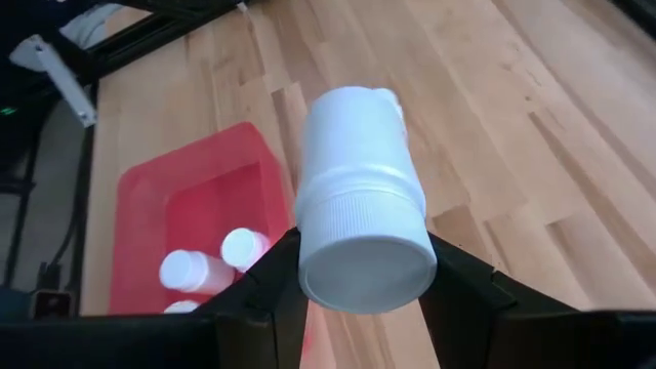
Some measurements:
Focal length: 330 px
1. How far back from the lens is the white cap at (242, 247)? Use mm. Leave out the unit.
302
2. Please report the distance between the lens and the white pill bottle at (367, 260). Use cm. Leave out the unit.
8.1
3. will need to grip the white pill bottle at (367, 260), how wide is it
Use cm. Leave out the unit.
3.7
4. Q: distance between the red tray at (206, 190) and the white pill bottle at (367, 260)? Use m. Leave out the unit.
0.394
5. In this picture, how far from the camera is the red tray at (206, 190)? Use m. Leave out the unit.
0.434
